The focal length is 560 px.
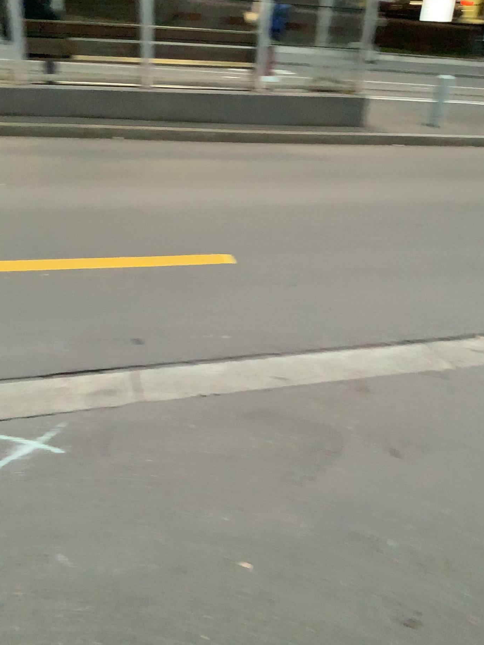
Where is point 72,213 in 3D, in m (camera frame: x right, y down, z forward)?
(-1.29, -0.83, 4.26)

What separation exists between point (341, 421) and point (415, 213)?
3221mm

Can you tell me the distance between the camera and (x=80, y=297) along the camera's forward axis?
3.16 m

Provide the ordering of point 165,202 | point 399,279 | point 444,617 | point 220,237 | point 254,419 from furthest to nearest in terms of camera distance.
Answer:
point 165,202
point 220,237
point 399,279
point 254,419
point 444,617

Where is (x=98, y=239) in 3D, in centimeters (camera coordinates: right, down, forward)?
(-99, -58, 388)

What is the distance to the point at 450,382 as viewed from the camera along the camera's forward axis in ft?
8.23

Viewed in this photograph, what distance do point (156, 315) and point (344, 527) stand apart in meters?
1.66

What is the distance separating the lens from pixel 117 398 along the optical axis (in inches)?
88.3

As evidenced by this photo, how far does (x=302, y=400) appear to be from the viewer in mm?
2329

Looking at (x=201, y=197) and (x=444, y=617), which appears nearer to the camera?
(x=444, y=617)

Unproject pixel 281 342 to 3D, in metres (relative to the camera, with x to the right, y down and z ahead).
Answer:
(0.20, 0.10, 2.88)

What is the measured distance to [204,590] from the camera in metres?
1.51

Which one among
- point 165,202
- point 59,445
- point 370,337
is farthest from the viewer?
point 165,202

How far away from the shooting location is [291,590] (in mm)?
1522

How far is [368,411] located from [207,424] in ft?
2.19

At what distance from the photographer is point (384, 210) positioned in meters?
4.91

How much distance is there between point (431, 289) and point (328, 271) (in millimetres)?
667

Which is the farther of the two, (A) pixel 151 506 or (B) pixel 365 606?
(A) pixel 151 506

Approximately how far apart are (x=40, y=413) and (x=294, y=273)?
1.99 meters

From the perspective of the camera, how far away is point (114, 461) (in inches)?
75.4

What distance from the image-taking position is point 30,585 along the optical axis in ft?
4.87

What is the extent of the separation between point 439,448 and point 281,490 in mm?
666

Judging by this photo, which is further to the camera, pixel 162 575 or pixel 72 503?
pixel 72 503
